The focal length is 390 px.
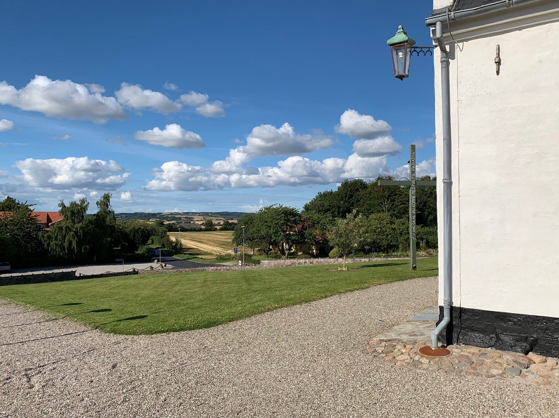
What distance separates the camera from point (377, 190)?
59.1 metres

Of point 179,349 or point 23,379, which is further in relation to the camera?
point 179,349

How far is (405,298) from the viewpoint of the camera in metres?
11.1

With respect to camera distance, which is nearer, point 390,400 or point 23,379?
point 390,400

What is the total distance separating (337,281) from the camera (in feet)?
50.0

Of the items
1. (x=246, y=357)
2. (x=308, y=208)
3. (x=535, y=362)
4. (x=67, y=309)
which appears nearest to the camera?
(x=535, y=362)

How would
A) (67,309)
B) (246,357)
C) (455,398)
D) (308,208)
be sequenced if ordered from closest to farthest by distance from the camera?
(455,398), (246,357), (67,309), (308,208)

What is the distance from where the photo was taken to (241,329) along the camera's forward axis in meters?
8.44

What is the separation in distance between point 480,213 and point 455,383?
260cm

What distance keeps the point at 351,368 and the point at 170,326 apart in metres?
4.76

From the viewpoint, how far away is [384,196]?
57.1m

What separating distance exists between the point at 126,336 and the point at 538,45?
8.96 meters

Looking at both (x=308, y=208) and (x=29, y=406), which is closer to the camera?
(x=29, y=406)

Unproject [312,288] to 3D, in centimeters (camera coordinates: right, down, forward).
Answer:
(115, 279, 1374)

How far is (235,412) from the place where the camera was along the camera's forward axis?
14.7ft

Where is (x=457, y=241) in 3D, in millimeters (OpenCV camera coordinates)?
(2903, 524, 6382)

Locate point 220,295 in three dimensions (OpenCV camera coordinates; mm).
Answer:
(-2079, 3087, 13979)

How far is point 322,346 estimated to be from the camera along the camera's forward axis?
693 centimetres

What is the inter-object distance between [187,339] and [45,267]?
51.8 metres

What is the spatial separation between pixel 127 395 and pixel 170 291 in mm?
12547

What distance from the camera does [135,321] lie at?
9759mm

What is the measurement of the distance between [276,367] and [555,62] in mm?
5999

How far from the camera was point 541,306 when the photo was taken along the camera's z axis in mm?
5683
